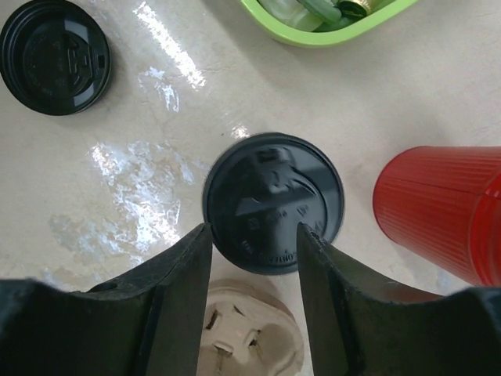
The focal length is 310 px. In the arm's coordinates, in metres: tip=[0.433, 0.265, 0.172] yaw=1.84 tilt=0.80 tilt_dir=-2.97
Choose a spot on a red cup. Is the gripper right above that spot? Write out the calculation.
Red cup: at (437, 201)
Where the gripper would land: (249, 219)
Offset right in the image ≈ 0.134 m
Offset up in the image ≈ 0.007 m
Image right, in the arm's axes = (cos(yaw), sin(yaw)) = (cos(1.84), sin(1.84)) = (-0.266, 0.964)
Image up, in the arm's axes = (-sin(yaw), cos(yaw)) = (-0.964, -0.266)
Move = offset right × image right + offset up × image up = 0.134 × (-0.266, 0.964) + 0.007 × (-0.964, -0.266) = (-0.042, 0.127) m
Target = tip + move = (0.433, 0.265) + (-0.042, 0.127) = (0.391, 0.392) m
Distance to move = √((-0.042)² + 0.127²) = 0.134 m
Lined up (within 0.02 m)? 0.134 ≥ 0.02, so no
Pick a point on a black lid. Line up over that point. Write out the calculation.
Black lid: at (274, 182)
Where the gripper would land: (249, 219)
Offset right in the image ≈ 0.014 m
Offset up in the image ≈ 0.022 m
Image right, in the arm's axes = (cos(yaw), sin(yaw)) = (cos(1.84), sin(1.84)) = (-0.266, 0.964)
Image up, in the arm's axes = (-sin(yaw), cos(yaw)) = (-0.964, -0.266)
Move = offset right × image right + offset up × image up = 0.014 × (-0.266, 0.964) + 0.022 × (-0.964, -0.266) = (-0.025, 0.008) m
Target = tip + move = (0.433, 0.265) + (-0.025, 0.008) = (0.408, 0.273) m
Distance to move = √((-0.025)² + 0.008²) = 0.026 m
Already lined up (within 0.02 m)? 0.026 ≥ 0.02, so no
